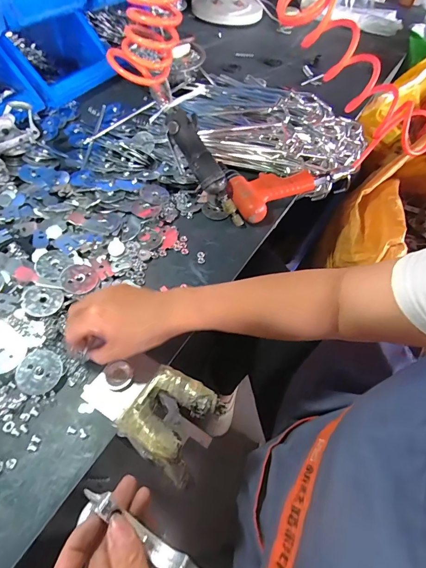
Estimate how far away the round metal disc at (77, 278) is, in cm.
45.5
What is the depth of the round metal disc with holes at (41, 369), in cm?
38.1
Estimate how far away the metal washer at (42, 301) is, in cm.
43.1
